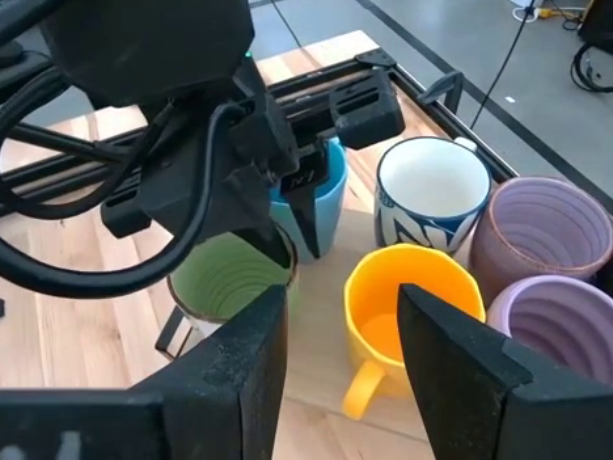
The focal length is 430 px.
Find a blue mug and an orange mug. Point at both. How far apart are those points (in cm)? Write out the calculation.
Blue mug: at (434, 176), depth ≈ 32.5 cm
Orange mug: at (402, 264), depth ≈ 30.8 cm
Offset in the image plane ≈ 7.1 cm
Depth offset = 32.5 - 30.8 = 1.7 cm
Total distance = √(offset in the image plane² + depth offset²) = √(7.1² + 1.7²) = 7.3 cm
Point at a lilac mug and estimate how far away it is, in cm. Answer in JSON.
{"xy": [544, 235], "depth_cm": 35.0}
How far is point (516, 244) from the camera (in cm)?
37.3
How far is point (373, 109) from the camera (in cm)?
21.0
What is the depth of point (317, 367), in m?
0.35
